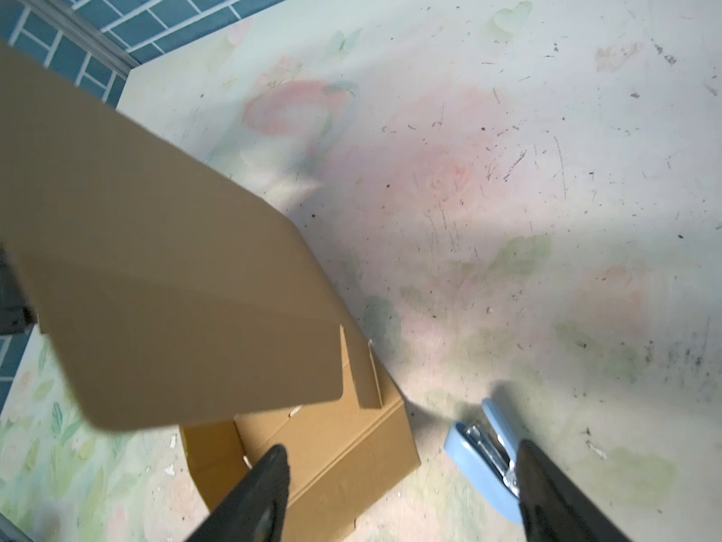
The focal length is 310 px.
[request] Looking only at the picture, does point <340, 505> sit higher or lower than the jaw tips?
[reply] In the picture, point <340, 505> appears lower than the jaw tips.
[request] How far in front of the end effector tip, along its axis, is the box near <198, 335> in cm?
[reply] About 3.7 cm along the axis.
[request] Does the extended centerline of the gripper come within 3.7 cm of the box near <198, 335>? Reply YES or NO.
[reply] NO
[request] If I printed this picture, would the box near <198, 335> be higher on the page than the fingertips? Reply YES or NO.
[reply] YES.
